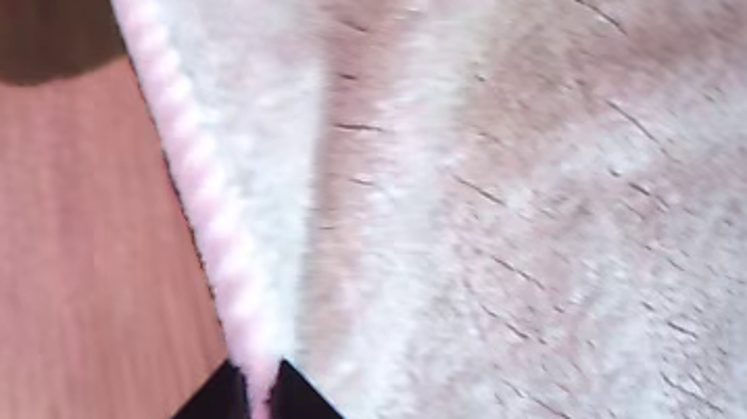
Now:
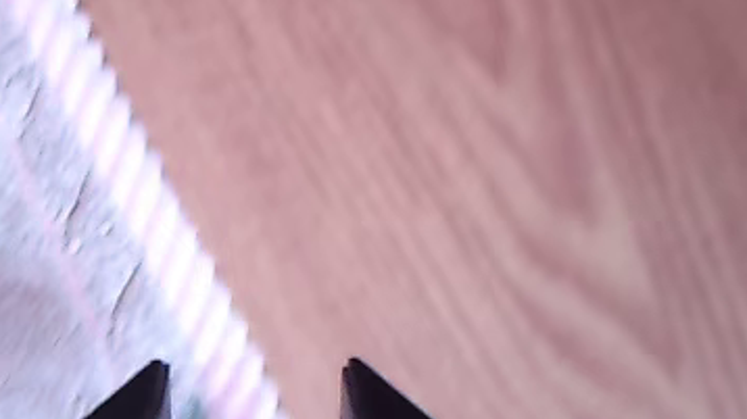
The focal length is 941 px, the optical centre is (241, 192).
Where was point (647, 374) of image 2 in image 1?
out of view
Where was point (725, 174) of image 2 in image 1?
out of view
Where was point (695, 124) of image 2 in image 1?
out of view
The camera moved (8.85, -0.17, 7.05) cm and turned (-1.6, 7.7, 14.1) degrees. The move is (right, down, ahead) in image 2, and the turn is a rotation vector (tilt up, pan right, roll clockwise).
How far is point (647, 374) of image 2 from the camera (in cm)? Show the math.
In image 1: out of view, so can't triangulate
Estimated depth ~ 19.4 cm
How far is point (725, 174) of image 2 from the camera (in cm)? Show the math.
In image 1: out of view, so can't triangulate
Estimated depth ~ 21.2 cm
